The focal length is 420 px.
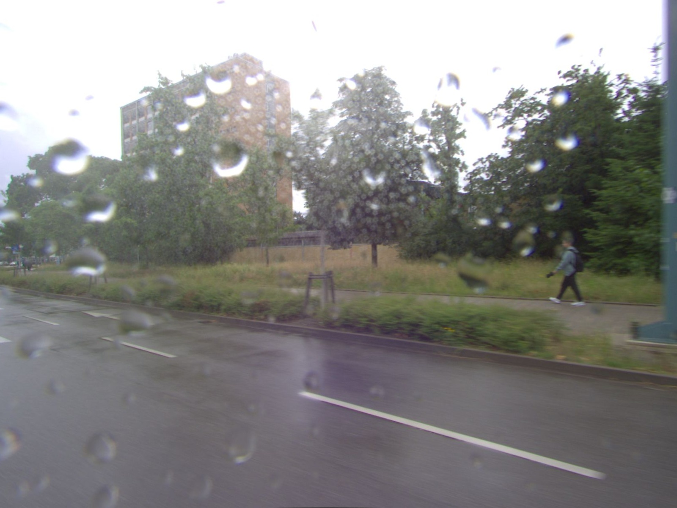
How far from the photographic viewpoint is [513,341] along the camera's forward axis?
21.3 ft

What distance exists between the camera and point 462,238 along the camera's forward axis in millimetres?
27899

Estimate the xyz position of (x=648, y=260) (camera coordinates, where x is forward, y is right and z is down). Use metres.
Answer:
(13.59, 9.89, 0.21)

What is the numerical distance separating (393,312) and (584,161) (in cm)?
1698

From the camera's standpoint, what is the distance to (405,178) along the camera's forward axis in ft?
80.9

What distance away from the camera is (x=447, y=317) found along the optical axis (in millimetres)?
7401

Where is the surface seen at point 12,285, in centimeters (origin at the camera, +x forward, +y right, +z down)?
(2545, -2049, 192)

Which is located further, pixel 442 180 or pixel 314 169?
pixel 442 180

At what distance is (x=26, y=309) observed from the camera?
13680 mm

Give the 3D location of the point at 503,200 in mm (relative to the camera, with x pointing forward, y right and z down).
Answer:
(25326, 9874, -3111)

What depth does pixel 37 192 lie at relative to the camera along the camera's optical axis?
66.0m

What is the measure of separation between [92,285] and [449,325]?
58.0 ft

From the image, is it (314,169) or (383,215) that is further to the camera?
(383,215)

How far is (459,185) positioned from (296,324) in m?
19.0

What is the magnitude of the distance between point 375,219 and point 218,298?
11.2m

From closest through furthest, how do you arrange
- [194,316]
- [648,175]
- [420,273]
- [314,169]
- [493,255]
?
1. [314,169]
2. [194,316]
3. [648,175]
4. [420,273]
5. [493,255]

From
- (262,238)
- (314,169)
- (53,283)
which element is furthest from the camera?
(262,238)

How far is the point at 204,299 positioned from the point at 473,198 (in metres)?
19.8

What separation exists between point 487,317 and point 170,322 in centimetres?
773

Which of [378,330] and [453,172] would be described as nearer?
[378,330]

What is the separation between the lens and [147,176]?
30.0 m

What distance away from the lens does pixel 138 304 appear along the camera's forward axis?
570 inches

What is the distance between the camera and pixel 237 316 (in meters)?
10.9
